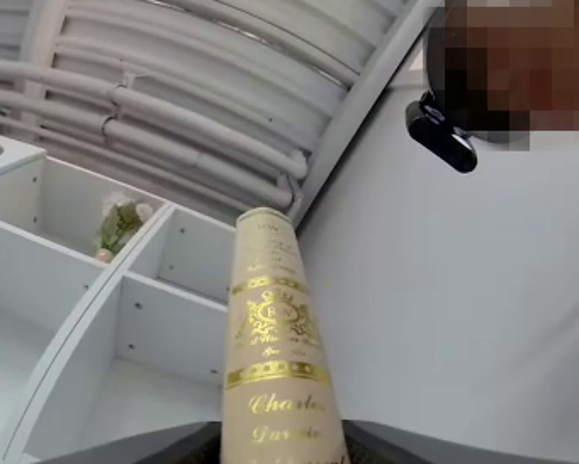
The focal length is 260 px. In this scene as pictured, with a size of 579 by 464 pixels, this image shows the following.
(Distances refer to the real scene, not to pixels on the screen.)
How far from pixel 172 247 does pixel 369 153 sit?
103.6 cm

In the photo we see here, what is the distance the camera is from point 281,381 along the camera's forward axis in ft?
0.282

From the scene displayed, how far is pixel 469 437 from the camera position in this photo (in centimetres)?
29.9

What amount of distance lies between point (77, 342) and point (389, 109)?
1528 millimetres

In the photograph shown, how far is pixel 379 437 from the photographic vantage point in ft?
0.239

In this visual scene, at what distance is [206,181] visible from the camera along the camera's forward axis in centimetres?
130.8

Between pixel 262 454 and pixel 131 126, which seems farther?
pixel 131 126

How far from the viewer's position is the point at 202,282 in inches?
29.14

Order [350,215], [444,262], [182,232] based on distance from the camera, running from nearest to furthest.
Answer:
[444,262] < [182,232] < [350,215]

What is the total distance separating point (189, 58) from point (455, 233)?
162.8 cm

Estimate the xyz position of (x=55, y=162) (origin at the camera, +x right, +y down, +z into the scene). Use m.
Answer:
(-0.639, -0.228, 0.570)

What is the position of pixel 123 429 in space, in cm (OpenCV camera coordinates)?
(-30.9, 34.6, 32.5)

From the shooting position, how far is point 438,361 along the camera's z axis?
1.458 feet

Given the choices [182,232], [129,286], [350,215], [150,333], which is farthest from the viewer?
[350,215]

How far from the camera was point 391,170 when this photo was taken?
39.78 inches

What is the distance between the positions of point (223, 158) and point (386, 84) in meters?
0.976

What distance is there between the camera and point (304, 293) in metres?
0.121

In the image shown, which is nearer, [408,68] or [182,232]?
[182,232]

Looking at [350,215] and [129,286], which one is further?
[350,215]

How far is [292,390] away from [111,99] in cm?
148.2

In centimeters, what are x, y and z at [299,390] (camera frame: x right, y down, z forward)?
(0.4, 6.0, 8.5)

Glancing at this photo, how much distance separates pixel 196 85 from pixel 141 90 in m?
0.344

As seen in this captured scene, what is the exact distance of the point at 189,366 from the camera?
467 mm
